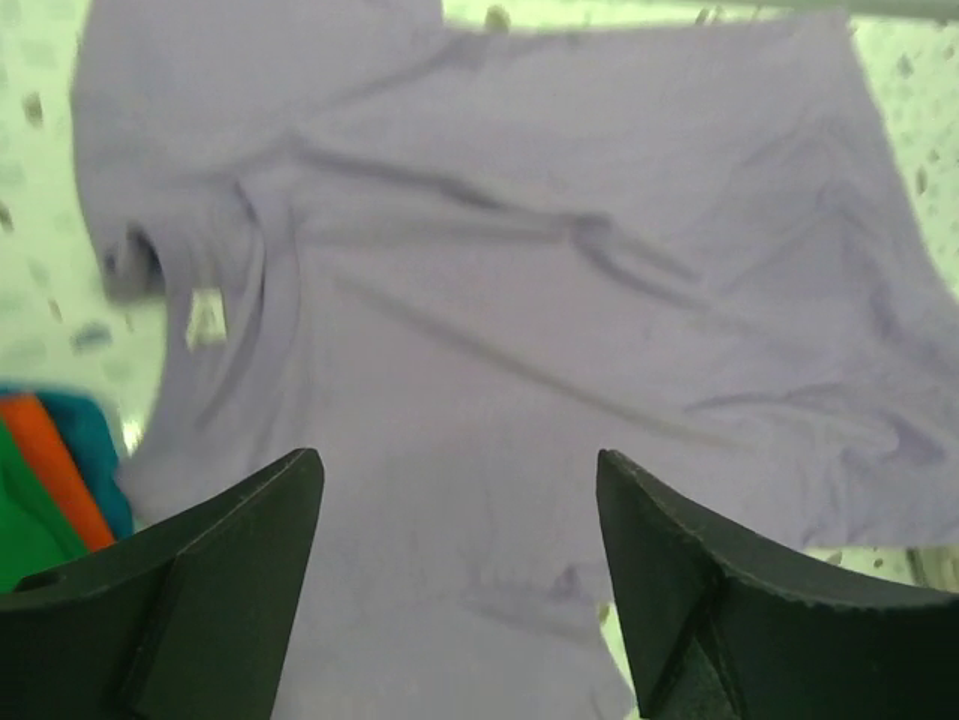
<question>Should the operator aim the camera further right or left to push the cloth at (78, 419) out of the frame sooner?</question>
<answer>right</answer>
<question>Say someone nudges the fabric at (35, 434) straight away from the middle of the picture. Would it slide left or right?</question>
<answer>left</answer>
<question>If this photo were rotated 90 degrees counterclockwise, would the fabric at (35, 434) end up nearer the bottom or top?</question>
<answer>bottom</answer>
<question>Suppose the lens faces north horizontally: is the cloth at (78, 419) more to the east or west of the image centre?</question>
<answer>west</answer>
